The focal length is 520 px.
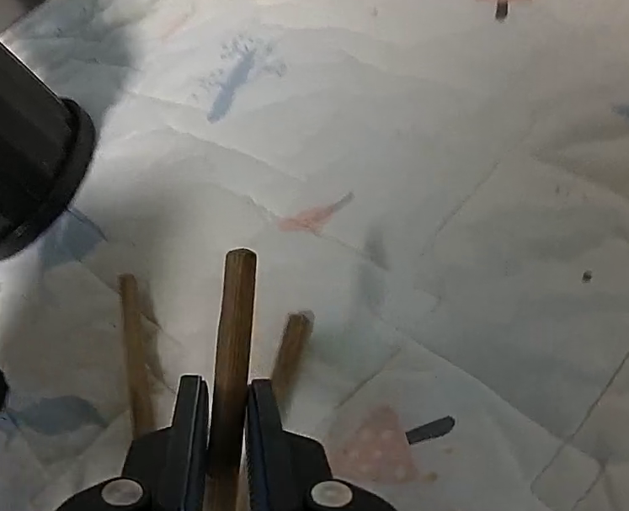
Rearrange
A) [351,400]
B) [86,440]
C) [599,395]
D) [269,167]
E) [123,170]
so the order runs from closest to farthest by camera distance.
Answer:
[599,395], [351,400], [86,440], [269,167], [123,170]

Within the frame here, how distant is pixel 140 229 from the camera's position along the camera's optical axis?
22.6cm

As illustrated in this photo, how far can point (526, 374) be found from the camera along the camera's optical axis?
14.1cm

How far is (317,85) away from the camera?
0.224 metres

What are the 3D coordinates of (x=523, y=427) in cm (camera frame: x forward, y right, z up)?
(13.5, 6.2, -4.8)

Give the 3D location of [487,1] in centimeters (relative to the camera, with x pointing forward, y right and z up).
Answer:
(20.9, 8.4, 11.5)

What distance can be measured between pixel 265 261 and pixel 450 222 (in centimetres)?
6.9

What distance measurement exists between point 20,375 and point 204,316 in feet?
0.341

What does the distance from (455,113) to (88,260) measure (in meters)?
0.177

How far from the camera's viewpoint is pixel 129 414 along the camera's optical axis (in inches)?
7.16

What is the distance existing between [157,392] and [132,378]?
11mm

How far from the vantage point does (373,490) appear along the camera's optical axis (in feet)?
0.462

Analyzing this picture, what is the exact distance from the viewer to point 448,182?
0.180m

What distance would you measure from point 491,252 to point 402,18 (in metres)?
0.125

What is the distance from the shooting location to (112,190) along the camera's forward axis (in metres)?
0.246

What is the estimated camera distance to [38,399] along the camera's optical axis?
0.661ft

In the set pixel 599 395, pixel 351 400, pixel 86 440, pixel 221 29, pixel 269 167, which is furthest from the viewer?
pixel 221 29

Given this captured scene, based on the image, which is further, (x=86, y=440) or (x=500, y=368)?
(x=86, y=440)

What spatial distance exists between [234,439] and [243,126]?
155 mm

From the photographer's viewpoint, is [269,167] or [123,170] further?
[123,170]

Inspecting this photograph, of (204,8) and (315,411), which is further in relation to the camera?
(204,8)

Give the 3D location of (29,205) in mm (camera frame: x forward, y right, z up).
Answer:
(242, -149, 27)

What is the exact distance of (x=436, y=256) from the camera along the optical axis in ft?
0.555
